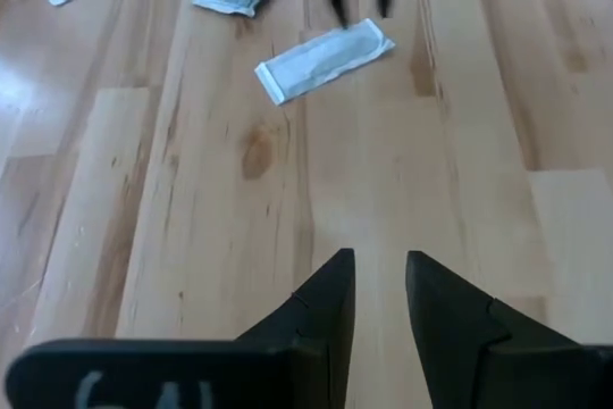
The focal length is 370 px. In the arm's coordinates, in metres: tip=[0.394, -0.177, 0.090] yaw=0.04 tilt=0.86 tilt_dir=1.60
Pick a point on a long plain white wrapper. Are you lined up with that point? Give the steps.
Long plain white wrapper: at (345, 49)
Spot straight below the gripper: (373, 326)
Gap right in the image ≈ -0.015 m
Gap up in the image ≈ 0.181 m
Image right, in the arm's axes = (cos(yaw), sin(yaw)) = (cos(0.04), sin(0.04)) = (0.999, 0.040)
Image up, in the arm's axes = (-sin(yaw), cos(yaw)) = (-0.040, 0.999)
Move = gap right × image right + gap up × image up = -0.015 × (0.999, 0.040) + 0.181 × (-0.040, 0.999) = (-0.022, 0.180) m
New position = tip + move = (0.394, -0.177) + (-0.022, 0.180) = (0.372, 0.003) m
Distance to move = √((-0.022)² + 0.180²) = 0.181 m
Lined up (within 0.02 m)? 0.181 ≥ 0.02, so no
